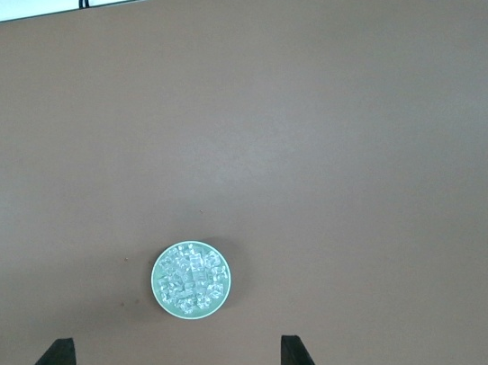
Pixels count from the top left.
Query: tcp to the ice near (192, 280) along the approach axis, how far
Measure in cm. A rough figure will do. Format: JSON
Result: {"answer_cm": 43}
